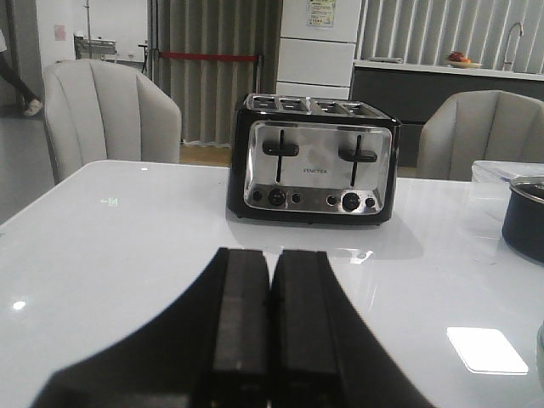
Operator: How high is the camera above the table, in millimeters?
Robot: The camera is at 265 mm.
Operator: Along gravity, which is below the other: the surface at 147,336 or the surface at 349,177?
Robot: It's the surface at 349,177.
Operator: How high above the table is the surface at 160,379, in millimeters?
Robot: It's 217 mm up.
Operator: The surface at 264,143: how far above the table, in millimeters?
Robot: Its height is 130 mm.
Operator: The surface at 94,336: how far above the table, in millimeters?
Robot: Its height is 0 mm.
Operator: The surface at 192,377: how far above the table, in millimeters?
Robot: It's 217 mm up.
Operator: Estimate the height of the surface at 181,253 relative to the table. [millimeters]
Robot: It's 0 mm up.
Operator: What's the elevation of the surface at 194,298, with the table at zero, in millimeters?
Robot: Its height is 212 mm.
